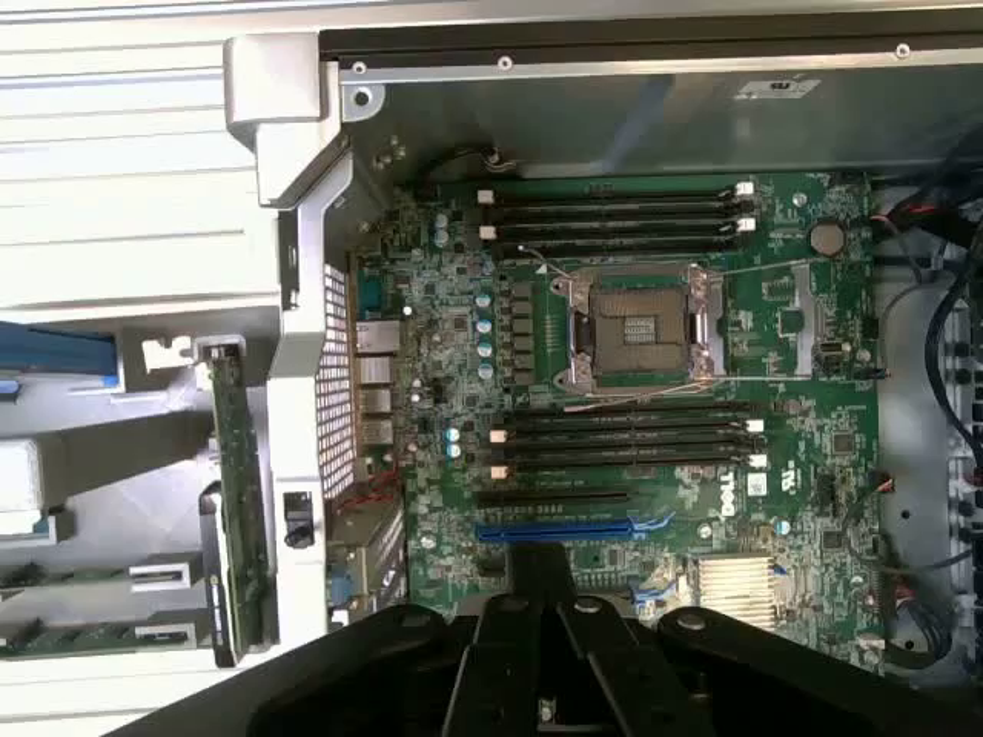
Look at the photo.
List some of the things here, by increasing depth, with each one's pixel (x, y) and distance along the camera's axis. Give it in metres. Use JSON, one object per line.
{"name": "blue plastic part", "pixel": [341, 587], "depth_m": 0.241}
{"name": "blue plastic part", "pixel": [25, 349], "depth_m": 0.271}
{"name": "blue plastic part", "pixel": [369, 287], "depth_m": 0.348}
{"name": "blue plastic part", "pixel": [618, 528], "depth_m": 0.352}
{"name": "silver heatsink", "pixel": [741, 587], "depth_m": 0.353}
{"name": "green motherboard", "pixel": [668, 381], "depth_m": 0.356}

